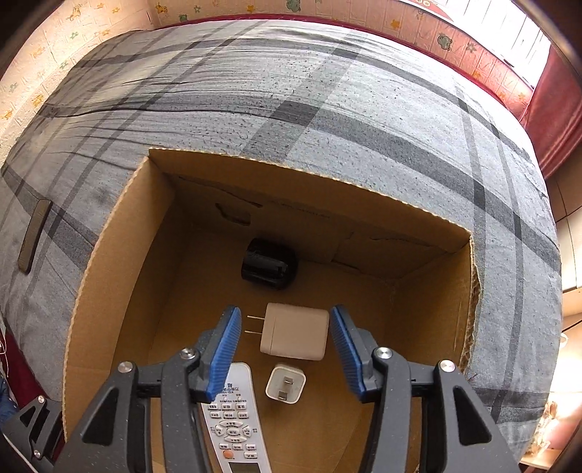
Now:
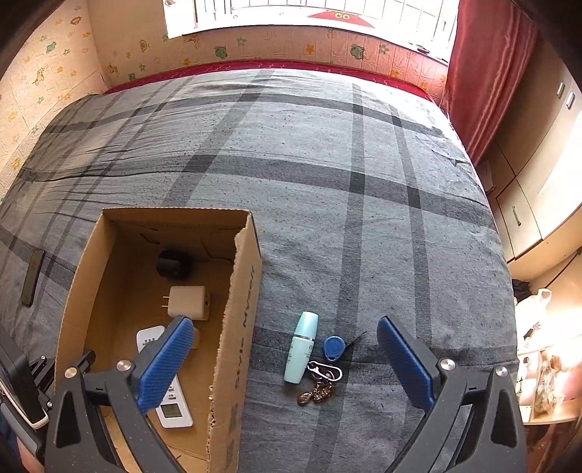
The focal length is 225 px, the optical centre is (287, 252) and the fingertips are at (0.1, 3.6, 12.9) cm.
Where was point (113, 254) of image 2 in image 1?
[162, 227]
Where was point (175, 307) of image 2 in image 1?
[277, 343]
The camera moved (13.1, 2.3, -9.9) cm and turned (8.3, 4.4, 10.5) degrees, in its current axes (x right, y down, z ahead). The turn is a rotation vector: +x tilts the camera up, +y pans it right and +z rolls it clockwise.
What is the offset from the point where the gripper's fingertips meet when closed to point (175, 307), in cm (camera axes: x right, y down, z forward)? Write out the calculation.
In image 1: (277, 343)
Lens distortion: too large to triangulate
Depth ≈ 24.5 cm
Right of the camera ≈ -13.7 cm
Down from the camera ≈ 6.7 cm
From the fingertips = (right, down, depth) - fingertips = (-13.7, 6.7, 24.5) - (0.1, 3.6, 12.9) = (-13.8, 3.1, 11.6) cm
Would the fingertips close on that exact spot? no
